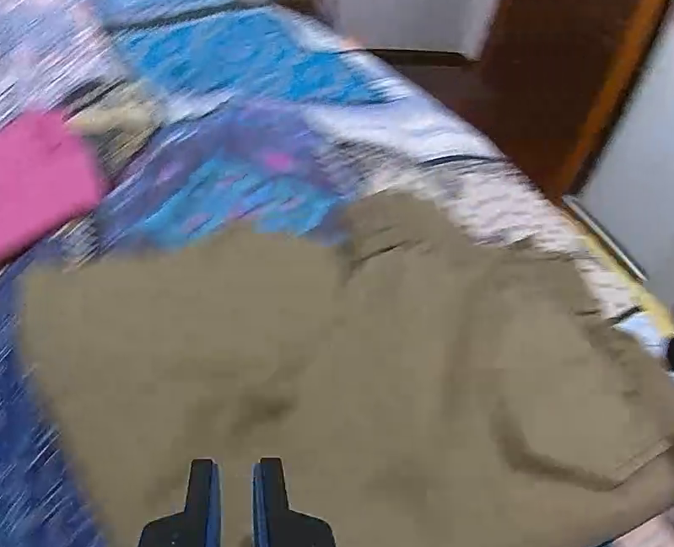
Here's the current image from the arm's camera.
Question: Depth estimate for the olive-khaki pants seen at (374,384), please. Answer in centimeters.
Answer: Depth: 19.0 centimeters.

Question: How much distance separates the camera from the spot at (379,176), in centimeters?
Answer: Looks like 40.8 centimeters.

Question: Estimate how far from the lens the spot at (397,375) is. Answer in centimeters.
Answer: I'd say 19.5 centimeters.

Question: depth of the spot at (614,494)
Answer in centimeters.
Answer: That's 18.2 centimeters.

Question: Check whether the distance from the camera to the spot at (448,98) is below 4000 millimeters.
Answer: yes

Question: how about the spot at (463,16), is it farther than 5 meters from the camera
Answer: no

